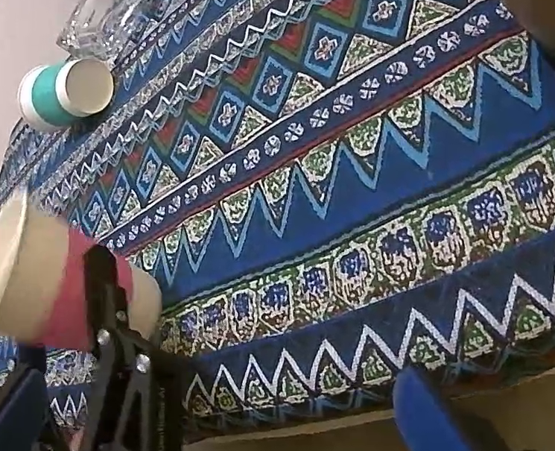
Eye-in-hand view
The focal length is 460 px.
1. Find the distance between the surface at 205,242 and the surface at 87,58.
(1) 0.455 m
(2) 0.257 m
2
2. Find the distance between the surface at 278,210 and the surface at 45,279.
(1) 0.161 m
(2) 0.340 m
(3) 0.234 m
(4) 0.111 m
4
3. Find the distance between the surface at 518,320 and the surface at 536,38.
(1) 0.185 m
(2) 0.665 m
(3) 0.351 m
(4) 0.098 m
4
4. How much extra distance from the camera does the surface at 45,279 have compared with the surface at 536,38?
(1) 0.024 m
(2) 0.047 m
2
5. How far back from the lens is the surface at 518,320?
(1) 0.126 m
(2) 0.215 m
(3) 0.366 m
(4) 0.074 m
1
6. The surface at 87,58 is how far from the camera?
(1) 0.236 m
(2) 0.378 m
2
